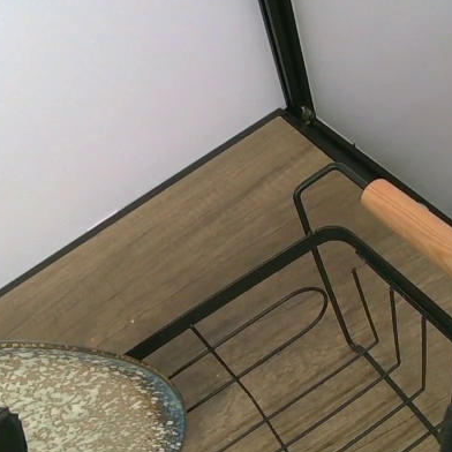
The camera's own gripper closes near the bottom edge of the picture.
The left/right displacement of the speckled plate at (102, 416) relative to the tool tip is 82 mm to the left.
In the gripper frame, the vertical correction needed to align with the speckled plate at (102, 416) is 135 mm down.
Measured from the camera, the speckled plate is 289 mm away.
